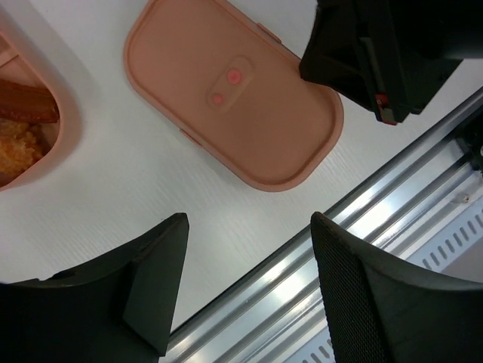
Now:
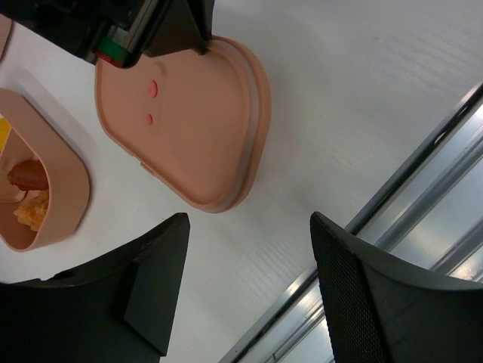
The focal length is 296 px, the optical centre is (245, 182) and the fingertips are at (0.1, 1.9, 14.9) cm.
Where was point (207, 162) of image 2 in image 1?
[276, 154]
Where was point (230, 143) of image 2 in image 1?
[307, 149]
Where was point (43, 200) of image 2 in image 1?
[17, 134]
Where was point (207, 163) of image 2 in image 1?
[276, 155]
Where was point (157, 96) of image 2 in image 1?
[238, 84]
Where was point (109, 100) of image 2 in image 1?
[149, 54]
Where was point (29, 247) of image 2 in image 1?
[1, 188]
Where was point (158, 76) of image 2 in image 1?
[247, 70]
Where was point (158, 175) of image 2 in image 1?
[210, 147]
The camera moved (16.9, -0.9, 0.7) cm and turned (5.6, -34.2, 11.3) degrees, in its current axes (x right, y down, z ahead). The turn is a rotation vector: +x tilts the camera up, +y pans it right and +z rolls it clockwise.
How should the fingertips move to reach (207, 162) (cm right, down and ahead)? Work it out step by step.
Same point in image 1: (276, 154)
Lens distortion: small
With the camera's turn undone = (276, 154) rotated by (-5.6, 34.2, -11.3) degrees = (487, 152)
Shift in x = 487 − 207 = 280 px
Pixels from centre = 487 − 245 = 242 px
Depth = (focal length × move right − pixels from centre × move ahead) / shift = (296 × 16.9 − 242 × 0.7) / 280 = (5002.4 − 169.4) / 280 = 4833 / 280 = 17.3 cm
Right of the camera = (x − centre x) × depth / focal length = (207 − 245) × 17.3 / 296 = -2.2 cm
Down from the camera = (y − centre y) × depth / focal length = (162 − 182) × 17.3 / 296 = -1.2 cm
From the fingertips = (right, down, depth) − fingertips = (-2.2, -1.2, 17.3) − (0.1, 1.9, 14.9) = (-2.3, -3.1, 2.4) cm
Would closing now pinch that exact spot? no
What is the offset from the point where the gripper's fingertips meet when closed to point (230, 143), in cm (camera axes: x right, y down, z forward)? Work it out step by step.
Same point in image 1: (307, 149)
Lens distortion: small
With the camera's turn undone = (307, 149) rotated by (-5.6, 34.2, -11.3) degrees = (539, 133)
Shift in x = 539 − 230 = 309 px
Pixels from centre = 539 − 245 = 294 px
Depth = (focal length × move right − pixels from centre × move ahead) / shift = (296 × 16.9 − 294 × 0.7) / 309 = (5002.4 − 205.8) / 309 = 4796.6 / 309 = 15.5 cm
Right of the camera = (x − centre x) × depth / focal length = (230 − 245) × 15.5 / 296 = -0.8 cm
Down from the camera = (y − centre y) × depth / focal length = (143 − 182) × 15.5 / 296 = -2.0 cm
From the fingertips = (right, down, depth) − fingertips = (-0.8, -2.0, 15.5) − (0.1, 1.9, 14.9) = (-0.9, -3.9, 0.6) cm
Would closing now pinch that exact spot? no
